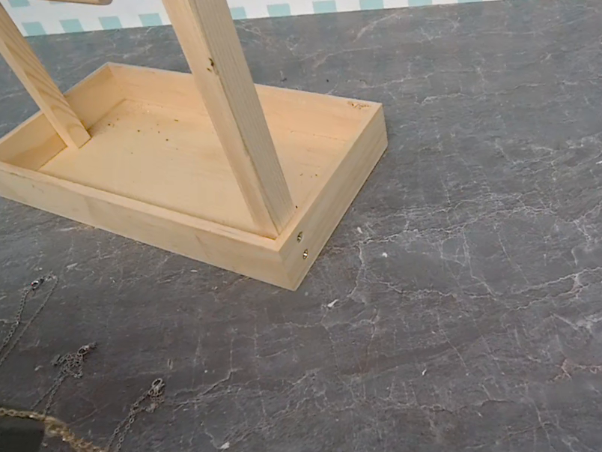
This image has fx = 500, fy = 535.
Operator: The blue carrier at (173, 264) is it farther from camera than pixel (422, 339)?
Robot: not visible
Operator: How far from pixel (481, 402) is pixel (14, 249)? No need to be exact.
Robot: ~37 cm
Operator: Which one is deeper in the image, pixel (505, 330) or the pale wooden jewelry display stand at (184, 165)?
Robot: the pale wooden jewelry display stand at (184, 165)
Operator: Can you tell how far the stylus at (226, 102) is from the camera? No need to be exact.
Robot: not visible
